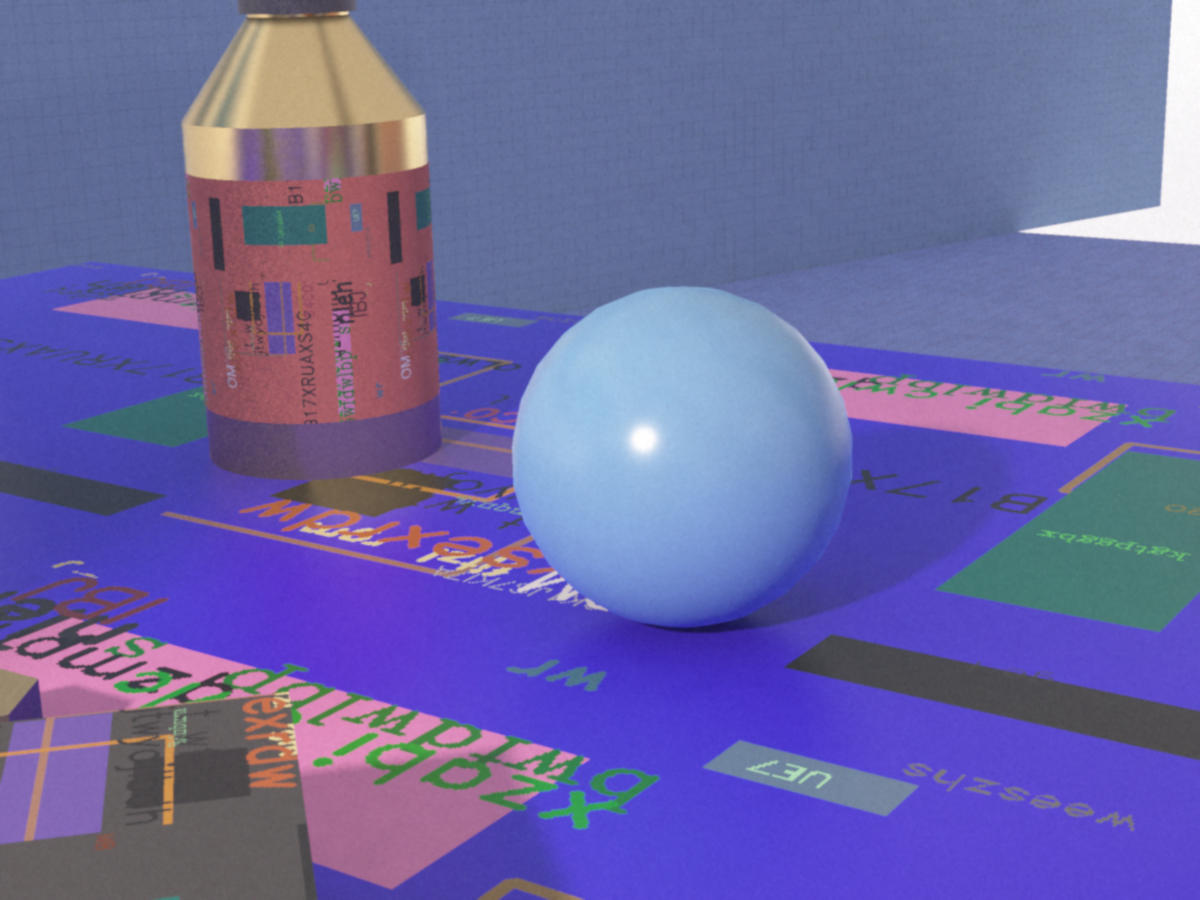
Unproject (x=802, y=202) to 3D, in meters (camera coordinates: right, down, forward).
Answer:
(0.490, -0.598, 4.371)

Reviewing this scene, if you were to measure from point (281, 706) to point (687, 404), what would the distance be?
10.6cm

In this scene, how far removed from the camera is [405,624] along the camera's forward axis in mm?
364

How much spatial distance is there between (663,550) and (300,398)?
0.161m

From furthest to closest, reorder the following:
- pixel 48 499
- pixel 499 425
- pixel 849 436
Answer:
pixel 499 425 → pixel 48 499 → pixel 849 436

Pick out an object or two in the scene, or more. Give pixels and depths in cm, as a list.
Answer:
- bottle (312, 251): 44.9 cm

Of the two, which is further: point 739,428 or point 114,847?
point 739,428

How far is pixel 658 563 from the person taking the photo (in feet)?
1.079

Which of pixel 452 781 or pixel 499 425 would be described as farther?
pixel 499 425

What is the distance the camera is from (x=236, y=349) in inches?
18.14

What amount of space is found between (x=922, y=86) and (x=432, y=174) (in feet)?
4.866

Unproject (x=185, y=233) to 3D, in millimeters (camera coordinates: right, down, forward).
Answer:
(-775, -405, 3379)

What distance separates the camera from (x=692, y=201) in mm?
4150

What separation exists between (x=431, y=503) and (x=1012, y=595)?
0.478ft

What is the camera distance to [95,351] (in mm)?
623

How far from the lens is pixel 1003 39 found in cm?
471.3

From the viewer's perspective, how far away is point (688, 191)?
4.136 meters

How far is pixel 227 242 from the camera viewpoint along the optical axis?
45.4 cm
